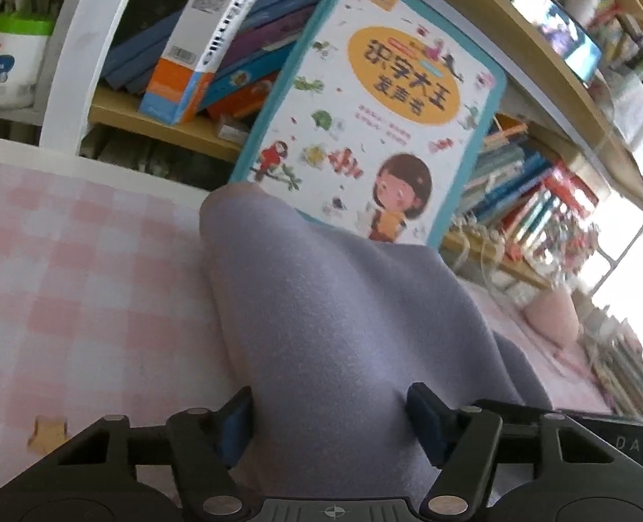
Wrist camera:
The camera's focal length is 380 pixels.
For the pink checked tablecloth at (52,280) versus the surface at (638,194), closer to the camera is the pink checked tablecloth at (52,280).
For the lavender fleece garment at (329,316) versus the surface at (456,171), closer to the camera is the lavender fleece garment at (329,316).
For the surface at (171,407) versus the surface at (459,58), closer to the camera is the surface at (171,407).
